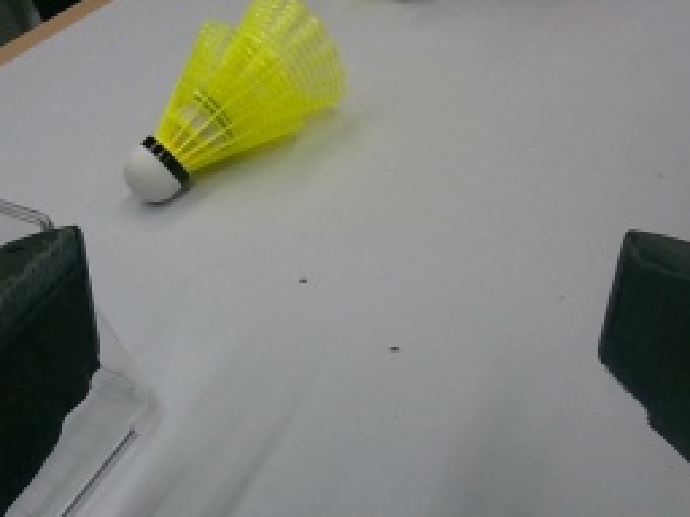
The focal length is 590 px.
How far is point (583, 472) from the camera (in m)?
0.155
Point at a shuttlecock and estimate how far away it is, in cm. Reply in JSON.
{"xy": [265, 76], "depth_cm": 26.3}
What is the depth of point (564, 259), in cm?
20.8
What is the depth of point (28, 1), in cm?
164.7
